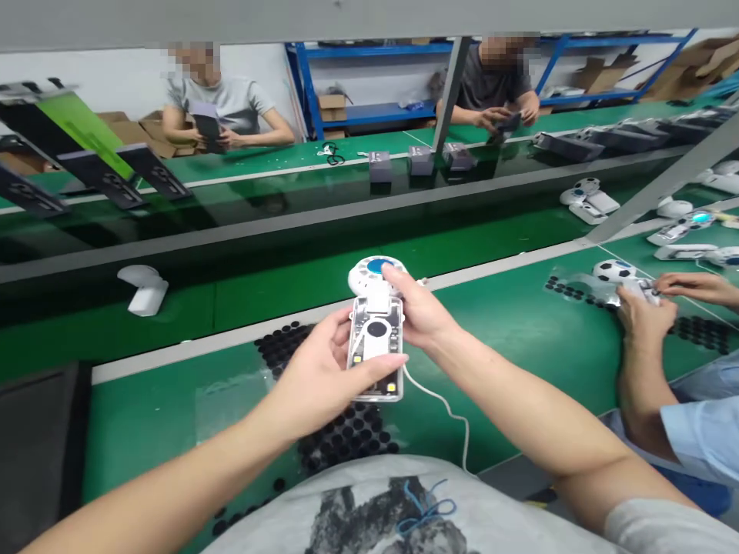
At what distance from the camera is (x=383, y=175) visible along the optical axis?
2.833ft

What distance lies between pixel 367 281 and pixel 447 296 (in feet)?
1.145

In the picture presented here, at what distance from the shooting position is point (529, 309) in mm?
491

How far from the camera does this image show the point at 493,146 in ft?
4.132

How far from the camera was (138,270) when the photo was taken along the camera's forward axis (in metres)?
0.555

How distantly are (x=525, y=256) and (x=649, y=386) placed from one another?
0.391 meters

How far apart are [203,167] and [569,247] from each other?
5.321ft

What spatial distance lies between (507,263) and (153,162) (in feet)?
3.512

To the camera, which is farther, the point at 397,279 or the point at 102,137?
the point at 102,137

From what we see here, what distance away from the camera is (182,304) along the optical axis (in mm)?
554

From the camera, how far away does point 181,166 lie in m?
1.209

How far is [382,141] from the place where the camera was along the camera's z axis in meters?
1.131

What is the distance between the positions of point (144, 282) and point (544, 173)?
1.349 m

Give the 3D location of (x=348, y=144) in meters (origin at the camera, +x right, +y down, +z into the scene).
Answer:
(-0.095, -0.824, 1.112)

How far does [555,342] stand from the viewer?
17.52 inches

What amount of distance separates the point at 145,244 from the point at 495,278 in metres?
0.905

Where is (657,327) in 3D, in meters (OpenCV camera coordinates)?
(0.493, 0.115, 0.391)

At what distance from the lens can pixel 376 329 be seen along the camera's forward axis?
20.4 centimetres

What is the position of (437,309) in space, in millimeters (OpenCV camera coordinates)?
(67, 42, 232)
